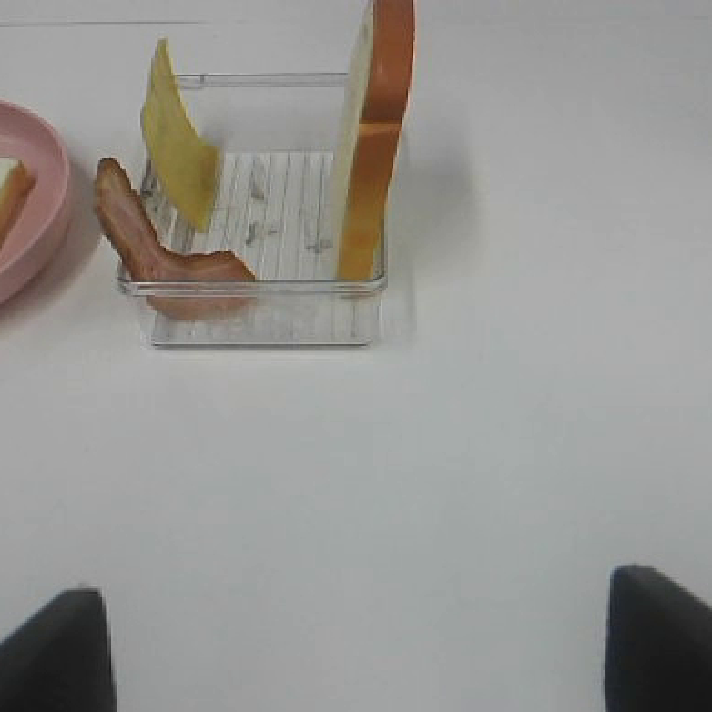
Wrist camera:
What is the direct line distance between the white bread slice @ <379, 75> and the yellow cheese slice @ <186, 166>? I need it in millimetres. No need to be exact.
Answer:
~163mm
